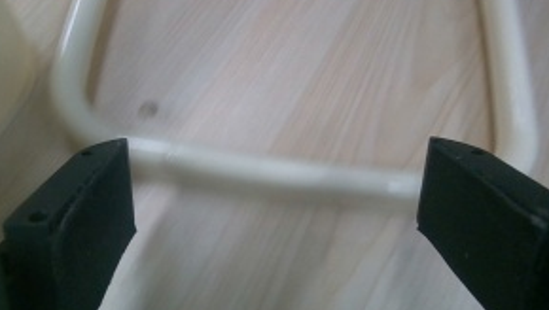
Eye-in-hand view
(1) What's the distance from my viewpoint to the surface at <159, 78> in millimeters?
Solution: 144 mm
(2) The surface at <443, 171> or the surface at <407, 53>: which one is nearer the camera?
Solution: the surface at <443, 171>
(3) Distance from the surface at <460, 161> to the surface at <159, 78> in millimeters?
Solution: 102 mm
